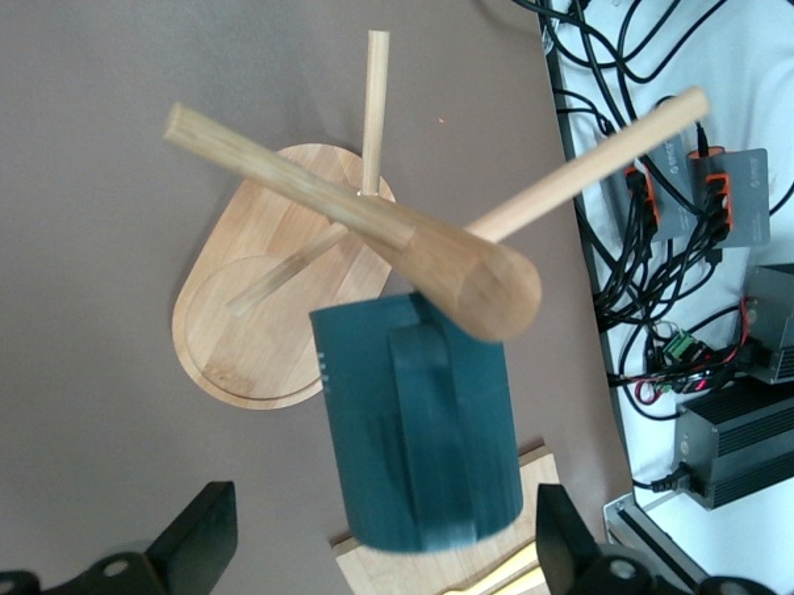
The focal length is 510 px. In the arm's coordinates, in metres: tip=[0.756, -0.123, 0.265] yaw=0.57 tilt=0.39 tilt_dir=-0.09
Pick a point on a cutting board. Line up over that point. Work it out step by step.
Cutting board: at (395, 587)
Where the gripper would land: (370, 474)
Offset right in the picture ~ 0.064 m
Offset up in the picture ~ -0.310 m
Picture right, in the arm's axes = (cos(yaw), sin(yaw)) = (cos(0.57), sin(0.57)) = (0.842, 0.540)
Picture up, in the arm's axes = (-sin(yaw), cos(yaw)) = (-0.540, 0.842)
Move = offset right * picture right + offset up * picture up = 0.064 * (0.842, 0.540) + (-0.310) * (-0.540, 0.842) = (0.221, -0.226) m
Target = tip + move = (0.756, -0.123) + (0.221, -0.226) = (0.977, -0.349) m
Distance to move = sqrt(0.221**2 + (-0.226)**2) = 0.316 m
Lined up to begin with (within 0.02 m)? 0.316 >= 0.02, so no
